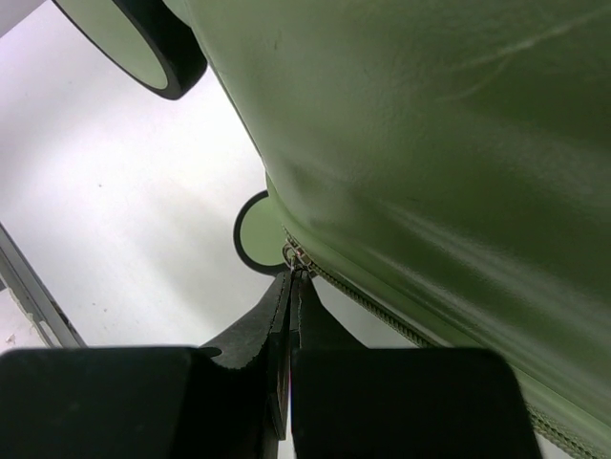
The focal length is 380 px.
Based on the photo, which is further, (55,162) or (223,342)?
(55,162)

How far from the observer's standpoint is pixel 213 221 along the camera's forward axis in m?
0.302

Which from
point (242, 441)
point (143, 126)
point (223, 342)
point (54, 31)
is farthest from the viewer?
point (54, 31)

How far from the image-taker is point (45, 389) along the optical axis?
1.25 inches

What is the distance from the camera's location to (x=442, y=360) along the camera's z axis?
33mm

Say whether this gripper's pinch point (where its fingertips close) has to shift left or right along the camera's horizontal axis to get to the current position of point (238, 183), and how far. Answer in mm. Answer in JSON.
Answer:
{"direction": "left", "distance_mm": 52}

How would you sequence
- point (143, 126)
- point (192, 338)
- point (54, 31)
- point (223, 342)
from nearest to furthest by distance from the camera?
point (223, 342), point (192, 338), point (143, 126), point (54, 31)

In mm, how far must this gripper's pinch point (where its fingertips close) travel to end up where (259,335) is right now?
63

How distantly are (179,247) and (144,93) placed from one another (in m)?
0.186

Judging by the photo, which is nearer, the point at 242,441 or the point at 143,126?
the point at 242,441

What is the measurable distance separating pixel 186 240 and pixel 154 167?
0.086 metres

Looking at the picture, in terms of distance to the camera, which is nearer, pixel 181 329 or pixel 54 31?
pixel 181 329

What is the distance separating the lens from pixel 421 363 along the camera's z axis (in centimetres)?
3.3

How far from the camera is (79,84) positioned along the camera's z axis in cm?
41.4

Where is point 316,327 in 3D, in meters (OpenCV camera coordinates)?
(0.002, 0.023, 0.091)

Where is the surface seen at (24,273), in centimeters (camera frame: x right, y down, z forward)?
(-24.7, 3.5, 32.6)

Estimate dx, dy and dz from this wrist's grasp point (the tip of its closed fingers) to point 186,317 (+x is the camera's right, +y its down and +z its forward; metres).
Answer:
(-0.083, 0.043, 0.126)

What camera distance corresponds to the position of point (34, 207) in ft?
1.167

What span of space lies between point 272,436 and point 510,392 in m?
0.048

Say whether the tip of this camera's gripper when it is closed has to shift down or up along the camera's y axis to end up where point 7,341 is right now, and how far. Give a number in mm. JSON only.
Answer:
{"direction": "down", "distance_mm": 69}

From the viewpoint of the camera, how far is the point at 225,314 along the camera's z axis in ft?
0.884

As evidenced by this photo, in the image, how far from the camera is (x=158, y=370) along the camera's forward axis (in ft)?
0.108

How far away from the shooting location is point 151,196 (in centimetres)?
32.7

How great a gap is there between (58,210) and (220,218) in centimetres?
16.7

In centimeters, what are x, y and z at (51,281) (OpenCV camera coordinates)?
(-21.7, 4.2, 31.7)

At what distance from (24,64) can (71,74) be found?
3.37 inches
